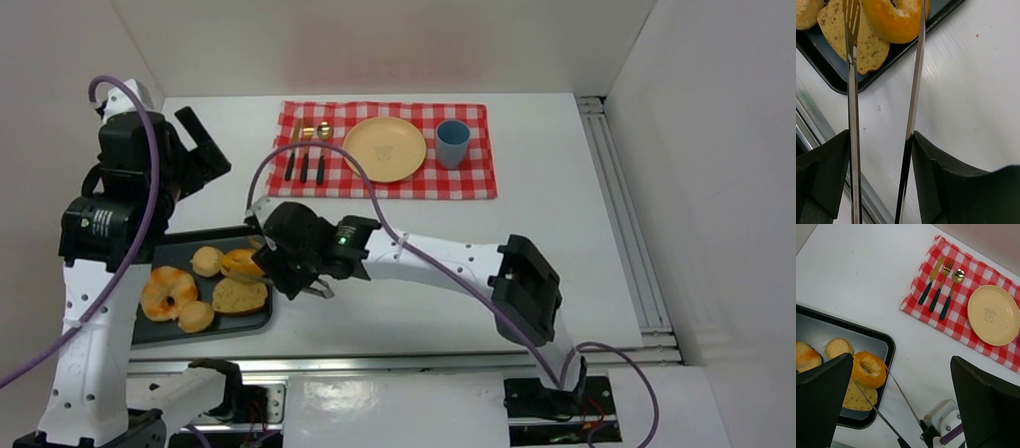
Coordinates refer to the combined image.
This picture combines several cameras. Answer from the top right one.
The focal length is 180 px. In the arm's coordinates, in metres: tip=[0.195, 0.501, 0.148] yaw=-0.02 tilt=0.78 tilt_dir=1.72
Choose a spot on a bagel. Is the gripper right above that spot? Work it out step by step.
Bagel: pixel (895, 16)
Going straight down, the gripper lands at: (898, 115)
Error right in the picture ≈ 0.003 m
Error up in the picture ≈ 0.118 m
Picture right, in the arm's axes = (cos(yaw), sin(yaw)) = (cos(-0.02), sin(-0.02)) = (1.000, -0.020)
Picture up, in the arm's axes = (-sin(yaw), cos(yaw)) = (0.020, 1.000)
Move = error right × picture right + error up × picture up = 0.003 × (1.000, -0.020) + 0.118 × (0.020, 1.000) = (0.005, 0.118) m
Target = tip + move = (0.195, 0.501) + (0.005, 0.118) = (0.200, 0.619) m
Distance to move = √(0.005² + 0.118²) = 0.118 m
Lined up (within 0.02 m)? 0.118 ≥ 0.02, so no
